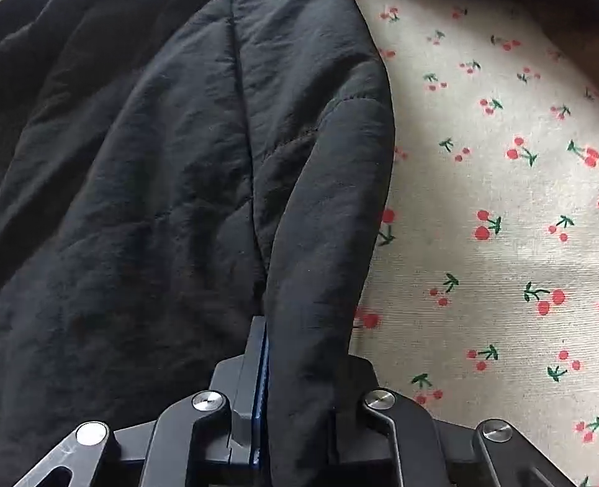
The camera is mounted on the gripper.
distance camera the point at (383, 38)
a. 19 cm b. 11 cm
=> a.
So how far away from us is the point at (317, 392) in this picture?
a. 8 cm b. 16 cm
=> a.
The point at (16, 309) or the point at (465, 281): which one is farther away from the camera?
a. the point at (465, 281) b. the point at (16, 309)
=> b.
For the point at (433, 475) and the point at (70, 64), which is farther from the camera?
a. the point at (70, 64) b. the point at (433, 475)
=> a.
